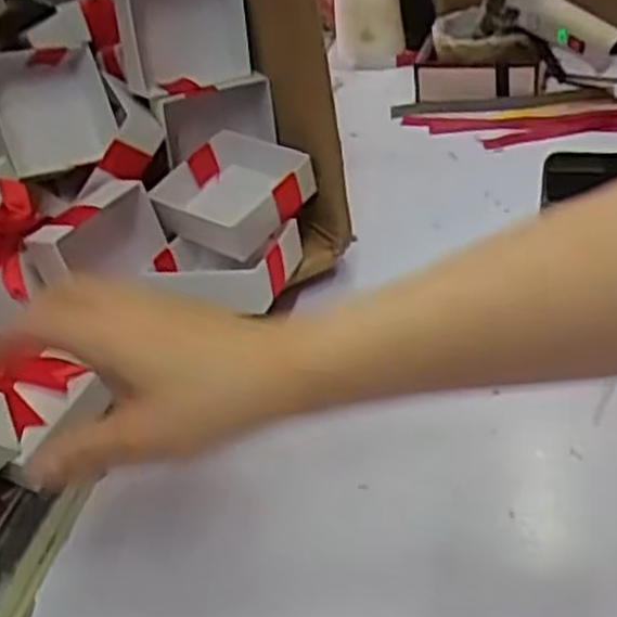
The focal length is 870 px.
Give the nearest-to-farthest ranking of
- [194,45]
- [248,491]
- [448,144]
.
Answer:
1. [248,491]
2. [194,45]
3. [448,144]

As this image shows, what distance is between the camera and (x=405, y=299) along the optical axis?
1.001ft

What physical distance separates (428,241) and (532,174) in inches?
3.46

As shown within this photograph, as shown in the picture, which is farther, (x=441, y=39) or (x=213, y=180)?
(x=441, y=39)

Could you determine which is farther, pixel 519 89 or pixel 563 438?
pixel 519 89

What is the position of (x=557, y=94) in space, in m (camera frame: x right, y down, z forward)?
(0.200, -0.172, 0.704)

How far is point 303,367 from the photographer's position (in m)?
0.311

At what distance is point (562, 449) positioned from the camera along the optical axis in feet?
1.339

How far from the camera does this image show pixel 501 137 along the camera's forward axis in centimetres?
67.7

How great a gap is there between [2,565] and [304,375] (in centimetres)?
18.5

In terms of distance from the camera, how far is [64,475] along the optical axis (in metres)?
0.326

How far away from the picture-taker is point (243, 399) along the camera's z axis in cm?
31.1

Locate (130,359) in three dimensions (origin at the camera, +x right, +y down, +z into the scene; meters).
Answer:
(-0.065, 0.019, 0.318)

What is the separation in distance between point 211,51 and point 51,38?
10.2 cm

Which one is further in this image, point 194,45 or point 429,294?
point 194,45

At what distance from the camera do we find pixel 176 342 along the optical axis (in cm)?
31.5

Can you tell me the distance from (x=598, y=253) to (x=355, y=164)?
1.268 feet

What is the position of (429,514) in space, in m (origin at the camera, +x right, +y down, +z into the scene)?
(0.055, 0.094, 0.396)

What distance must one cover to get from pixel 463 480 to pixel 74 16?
1.258ft

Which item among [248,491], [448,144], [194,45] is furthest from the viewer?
[448,144]

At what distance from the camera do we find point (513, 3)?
681mm

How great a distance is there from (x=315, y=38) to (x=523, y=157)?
228 mm

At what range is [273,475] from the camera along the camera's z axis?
40.8 centimetres
